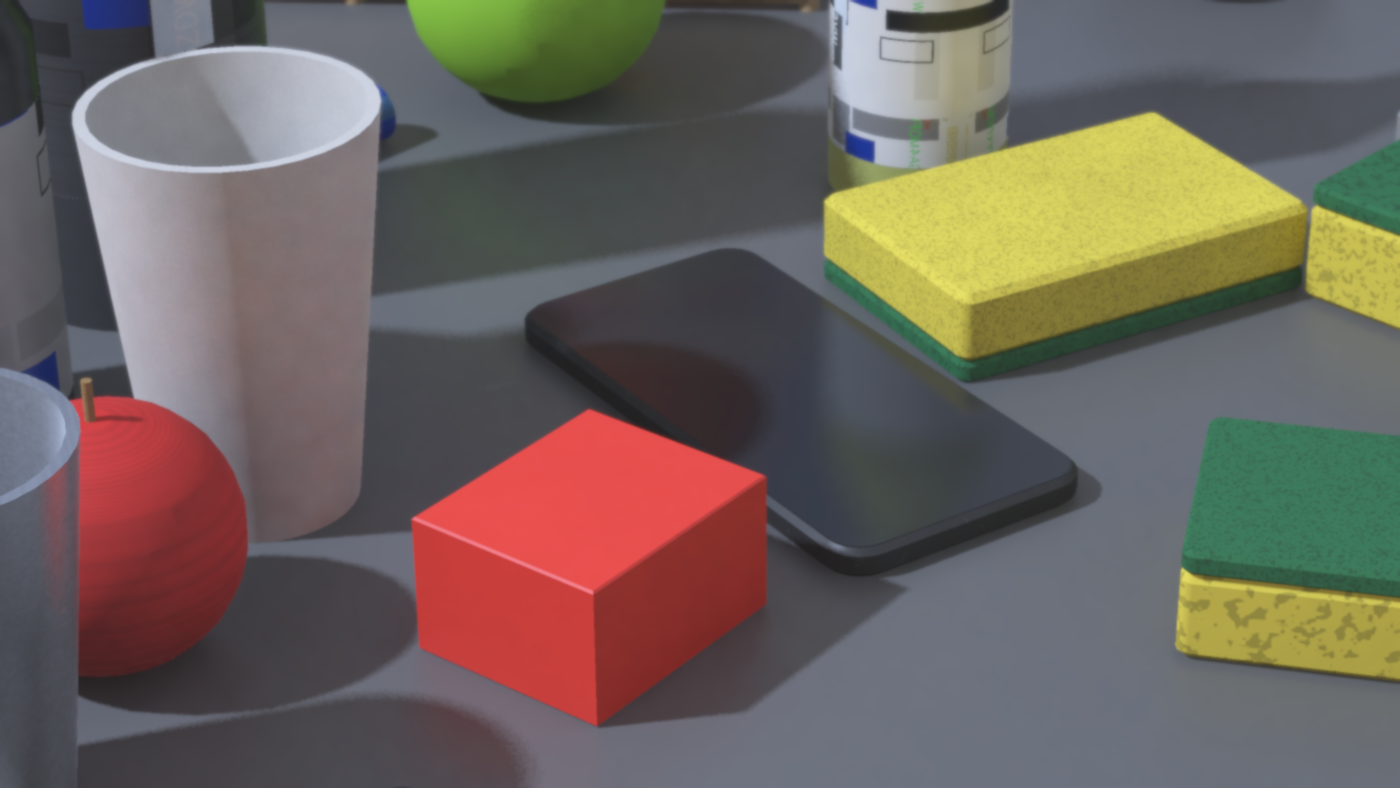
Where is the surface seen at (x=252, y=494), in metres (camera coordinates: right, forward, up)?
(-0.109, 0.824, -0.025)

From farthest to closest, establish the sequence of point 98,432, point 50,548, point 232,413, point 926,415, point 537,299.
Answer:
point 537,299, point 926,415, point 232,413, point 98,432, point 50,548

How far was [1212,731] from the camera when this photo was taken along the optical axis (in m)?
0.758

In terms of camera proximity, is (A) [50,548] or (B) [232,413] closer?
(A) [50,548]

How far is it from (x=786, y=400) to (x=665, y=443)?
0.082m

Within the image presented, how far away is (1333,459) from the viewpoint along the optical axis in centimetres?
80.6

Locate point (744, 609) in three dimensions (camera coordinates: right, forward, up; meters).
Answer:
(0.011, 0.798, -0.051)

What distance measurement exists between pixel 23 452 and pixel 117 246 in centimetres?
9.6

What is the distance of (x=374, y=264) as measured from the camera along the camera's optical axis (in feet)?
3.167

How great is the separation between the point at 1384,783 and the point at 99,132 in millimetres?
337

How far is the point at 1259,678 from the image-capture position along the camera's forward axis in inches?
30.58

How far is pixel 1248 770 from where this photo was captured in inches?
29.33

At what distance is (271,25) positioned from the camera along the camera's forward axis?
1.120 m

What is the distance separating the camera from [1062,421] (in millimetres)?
882

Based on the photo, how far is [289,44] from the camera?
110.6 centimetres

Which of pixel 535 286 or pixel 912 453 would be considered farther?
pixel 535 286

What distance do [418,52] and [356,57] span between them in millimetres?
20
